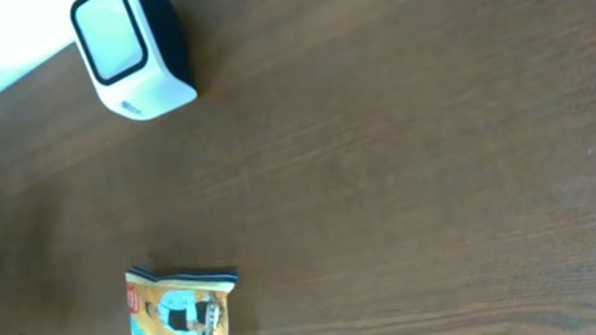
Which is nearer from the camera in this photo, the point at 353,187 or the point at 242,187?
the point at 353,187

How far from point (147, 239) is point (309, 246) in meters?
0.196

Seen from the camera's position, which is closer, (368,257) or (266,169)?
(368,257)

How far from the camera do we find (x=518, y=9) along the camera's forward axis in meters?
0.368

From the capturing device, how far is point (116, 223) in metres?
0.544

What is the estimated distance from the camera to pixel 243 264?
461 millimetres

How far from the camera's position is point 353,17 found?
427 mm

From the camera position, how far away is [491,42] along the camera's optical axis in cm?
37.5

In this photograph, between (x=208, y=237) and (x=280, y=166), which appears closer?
(x=280, y=166)

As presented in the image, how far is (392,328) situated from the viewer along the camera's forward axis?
39.1cm

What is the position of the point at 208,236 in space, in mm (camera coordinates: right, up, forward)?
(-91, -70, 482)

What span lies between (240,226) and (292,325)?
106 mm

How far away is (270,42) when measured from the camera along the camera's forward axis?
46.4 cm

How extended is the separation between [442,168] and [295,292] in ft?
0.552

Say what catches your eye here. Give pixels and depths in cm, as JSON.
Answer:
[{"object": "scanner", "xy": [131, 46], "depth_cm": 44.8}]

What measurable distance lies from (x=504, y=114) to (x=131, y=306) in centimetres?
39.4

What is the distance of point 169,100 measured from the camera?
0.491m

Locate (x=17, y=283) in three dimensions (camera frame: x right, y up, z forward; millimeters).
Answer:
(-381, -158, 623)
